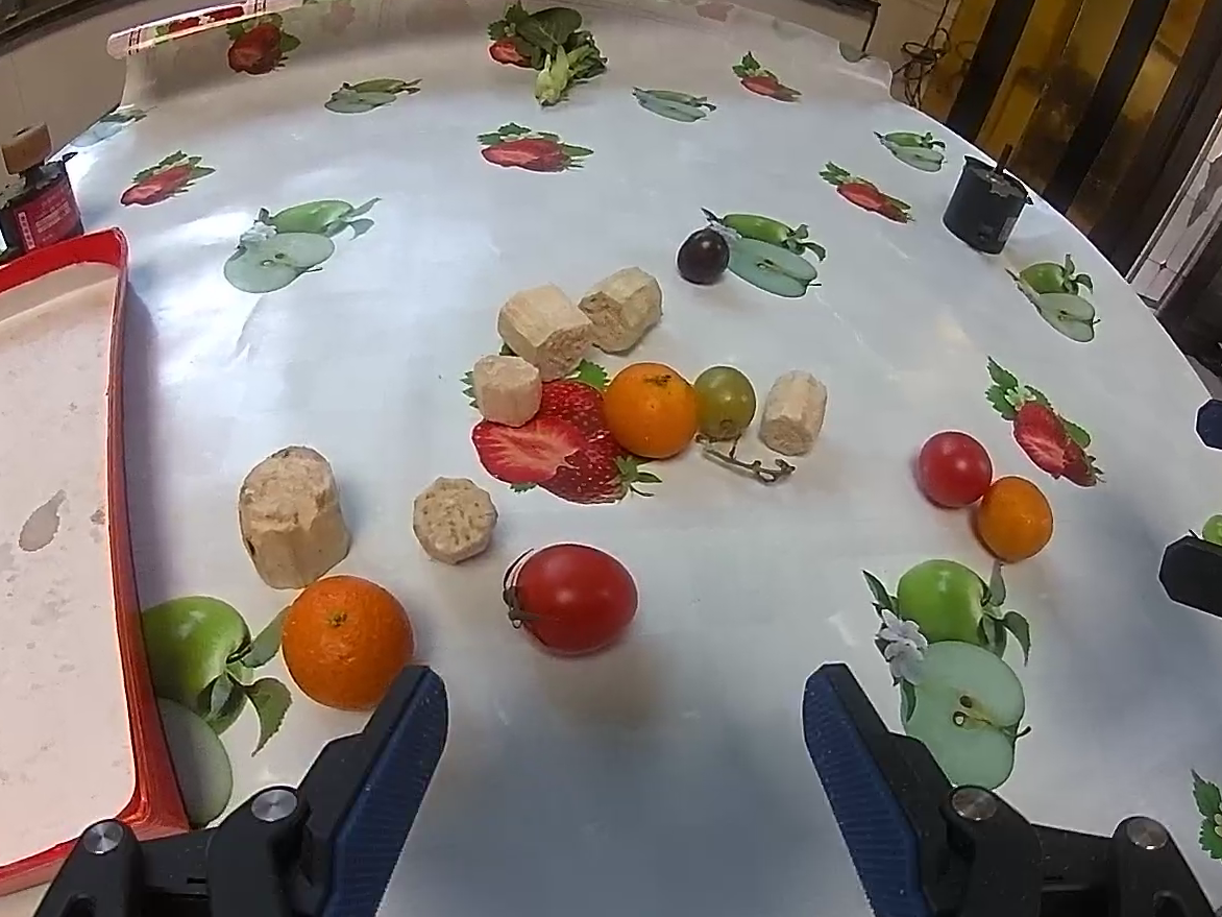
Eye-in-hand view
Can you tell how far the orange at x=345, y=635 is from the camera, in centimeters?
15 cm

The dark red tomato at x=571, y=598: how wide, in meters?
0.03 m

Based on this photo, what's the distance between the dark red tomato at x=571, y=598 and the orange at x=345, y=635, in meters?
0.06 m

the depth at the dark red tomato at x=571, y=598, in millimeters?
168 mm

